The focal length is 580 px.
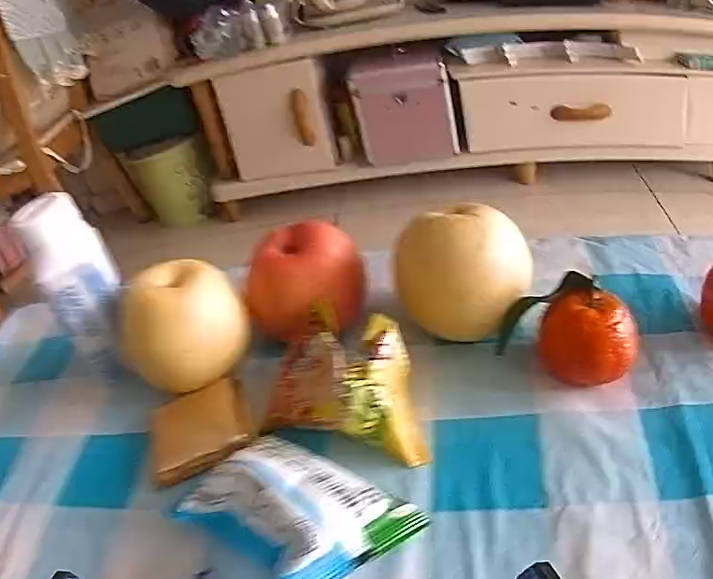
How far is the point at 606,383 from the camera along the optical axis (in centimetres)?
28.2

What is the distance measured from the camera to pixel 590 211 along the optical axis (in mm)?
1250

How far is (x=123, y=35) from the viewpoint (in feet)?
4.360

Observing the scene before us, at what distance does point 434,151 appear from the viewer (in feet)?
4.250

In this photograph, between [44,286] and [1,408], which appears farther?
[1,408]

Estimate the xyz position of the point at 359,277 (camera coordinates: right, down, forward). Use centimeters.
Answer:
(0.2, -0.7, 34.8)

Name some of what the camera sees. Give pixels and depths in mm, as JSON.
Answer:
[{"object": "orange-and-yellow packet", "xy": [346, 388], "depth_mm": 268}, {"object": "flat tan square", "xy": [203, 430], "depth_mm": 303}, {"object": "blue-and-white snack bag", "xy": [301, 518], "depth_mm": 218}, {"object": "white bottle", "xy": [70, 277], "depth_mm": 320}, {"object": "blue-and-white checked tablecloth", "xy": [635, 576], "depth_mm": 200}, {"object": "red apple", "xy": [304, 281], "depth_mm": 327}]

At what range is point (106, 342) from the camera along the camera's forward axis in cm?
35.0

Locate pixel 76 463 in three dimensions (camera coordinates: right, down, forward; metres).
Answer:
(-0.176, 0.103, 0.315)

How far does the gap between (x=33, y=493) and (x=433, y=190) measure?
1249mm

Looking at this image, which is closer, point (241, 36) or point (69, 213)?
point (69, 213)

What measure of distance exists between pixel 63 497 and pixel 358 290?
22.0cm

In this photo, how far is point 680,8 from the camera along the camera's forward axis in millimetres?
1114

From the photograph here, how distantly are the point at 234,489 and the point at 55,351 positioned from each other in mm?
263

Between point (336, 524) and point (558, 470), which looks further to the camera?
point (558, 470)

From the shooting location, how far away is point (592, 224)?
1.212 m

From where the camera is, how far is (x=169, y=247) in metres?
1.494

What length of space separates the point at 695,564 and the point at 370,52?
128.5 centimetres
